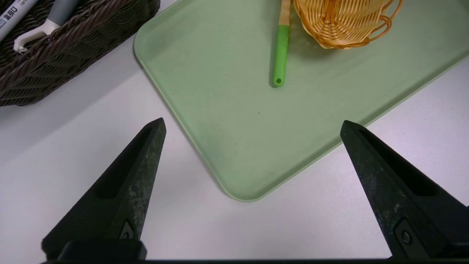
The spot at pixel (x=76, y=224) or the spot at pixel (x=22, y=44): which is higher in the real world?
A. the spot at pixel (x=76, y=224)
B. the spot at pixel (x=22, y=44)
A
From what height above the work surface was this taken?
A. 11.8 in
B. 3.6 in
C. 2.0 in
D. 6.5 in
A
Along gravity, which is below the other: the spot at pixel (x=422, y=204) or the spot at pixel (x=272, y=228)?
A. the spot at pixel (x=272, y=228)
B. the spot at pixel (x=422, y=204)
A
